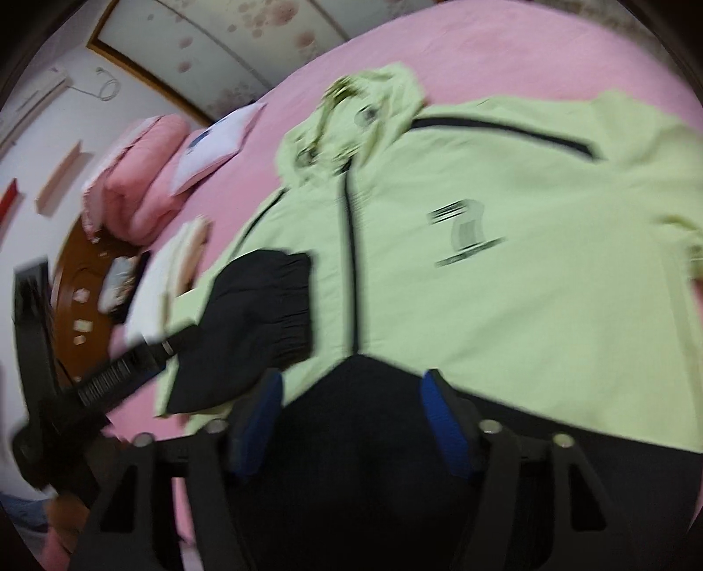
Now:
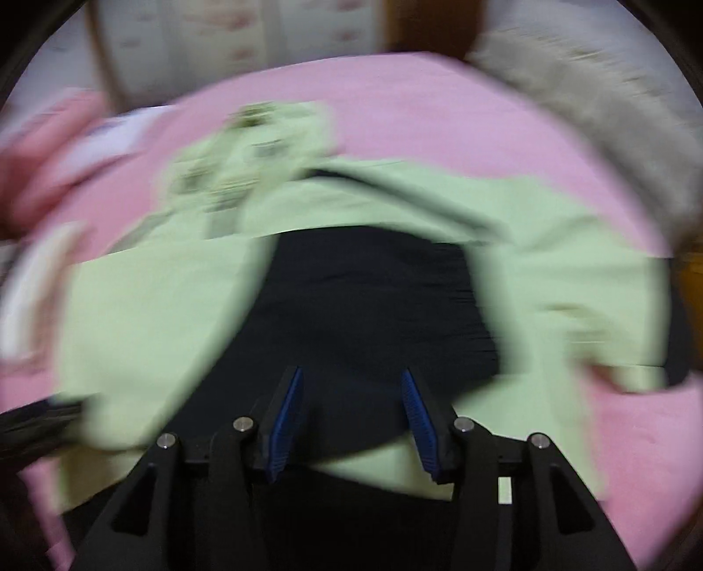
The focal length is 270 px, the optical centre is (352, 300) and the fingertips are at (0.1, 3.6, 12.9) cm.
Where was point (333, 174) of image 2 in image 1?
[433, 122]
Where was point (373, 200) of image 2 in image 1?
[481, 134]
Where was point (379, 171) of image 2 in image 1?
[477, 110]
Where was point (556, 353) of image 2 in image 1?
[681, 271]
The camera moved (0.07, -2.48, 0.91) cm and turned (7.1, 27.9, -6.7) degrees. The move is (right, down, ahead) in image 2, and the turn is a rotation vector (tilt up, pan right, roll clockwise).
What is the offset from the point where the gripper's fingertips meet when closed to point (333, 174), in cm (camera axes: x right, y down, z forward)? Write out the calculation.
Same point in image 1: (433, 122)
Lens distortion: too large to triangulate
Estimated depth ~ 27.5 cm
Right of the camera ~ -2.1 cm
Down from the camera ~ -13.9 cm
Offset = (right, down, depth) - fingertips = (-2.1, -13.9, 27.5) - (0.1, 3.6, 12.9) = (-2.2, -17.5, 14.6) cm
Between the fingers? no
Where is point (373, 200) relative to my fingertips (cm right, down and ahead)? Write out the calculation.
Same point in image 1: (481, 134)
Lens distortion: too large to triangulate
Estimated depth ~ 25.1 cm
Right of the camera ~ 2.1 cm
Down from the camera ~ -9.8 cm
Offset = (right, down, depth) - fingertips = (2.1, -9.8, 25.1) - (0.1, 3.6, 12.9) = (2.0, -13.4, 12.2) cm
Between the fingers? no
